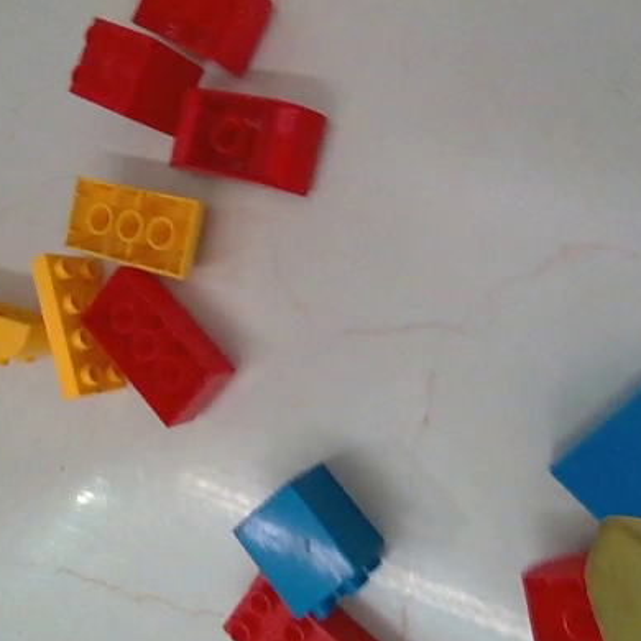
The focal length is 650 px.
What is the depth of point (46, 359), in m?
0.32
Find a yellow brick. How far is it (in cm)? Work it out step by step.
Location: (142, 229)
Edges: (127, 264), (141, 190)
Span in pixels = sqrt((141 - 127)**2 + (264 - 190)**2) = 75 px
Actual span ~ 3.1 cm
Distance = focal length * actual span / span in pixels = 650 * 3.1 / 75 = 26.9 cm
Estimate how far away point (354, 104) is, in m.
0.25
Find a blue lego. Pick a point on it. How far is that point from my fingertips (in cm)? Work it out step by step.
Where the fingertips would meet: pixel (270, 546), depth ~ 9.4 cm
Blue lego: pixel (314, 544), depth ~ 22.2 cm
Ahead = object depth - fingertip depth = 22.2 - 9.4 = 12.8 cm
Right of the fingertips ~ 1.7 cm
Down from the fingertips ~ 4.5 cm
Distance = sqrt(ahead**2 + right**2 + down**2) = sqrt(12.8**2 + 1.7**2 + 4.5**2) = 13.7 cm
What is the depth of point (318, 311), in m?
0.25
